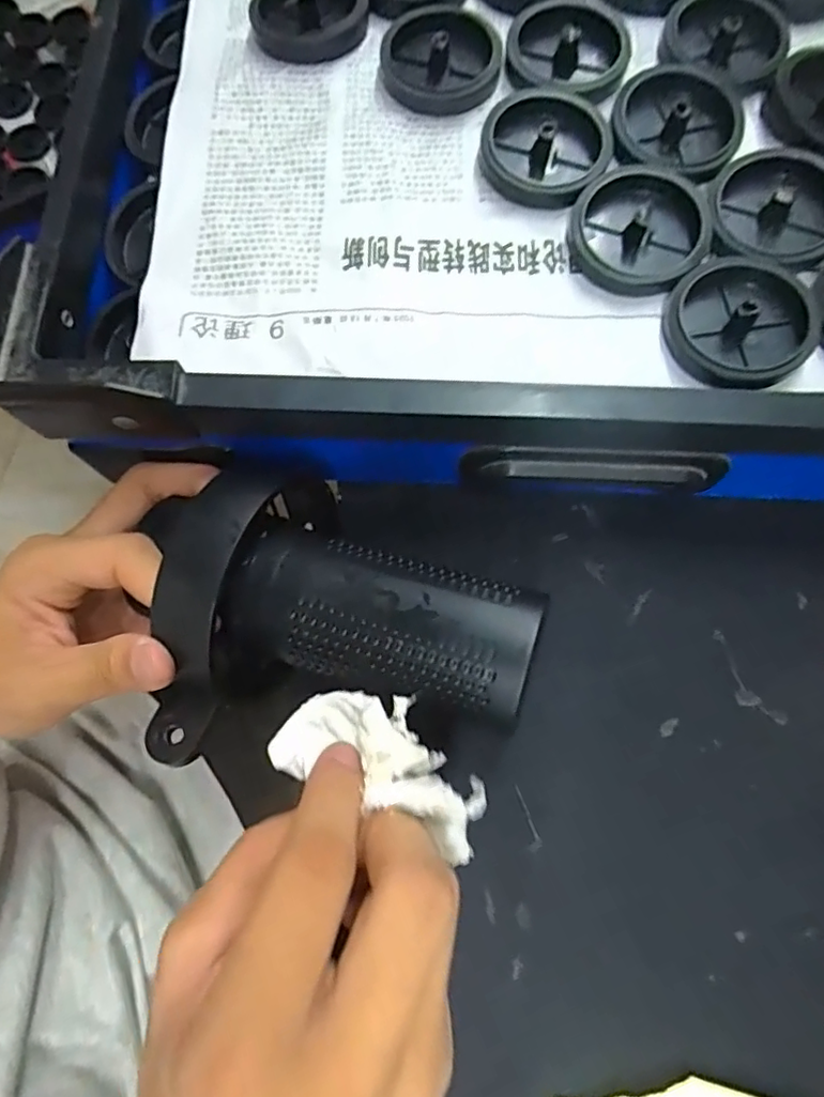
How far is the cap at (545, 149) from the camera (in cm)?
26.4
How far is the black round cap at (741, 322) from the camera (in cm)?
24.0
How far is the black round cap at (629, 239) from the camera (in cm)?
25.2
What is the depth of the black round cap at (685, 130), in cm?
26.5
